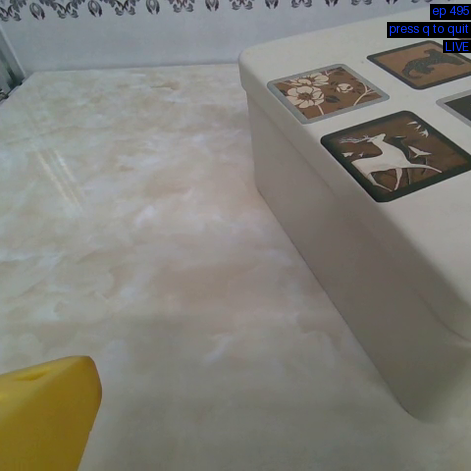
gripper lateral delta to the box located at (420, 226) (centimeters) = 3.6 to the right
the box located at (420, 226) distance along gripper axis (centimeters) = 2.9
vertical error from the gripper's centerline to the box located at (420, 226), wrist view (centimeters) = 2.8 up
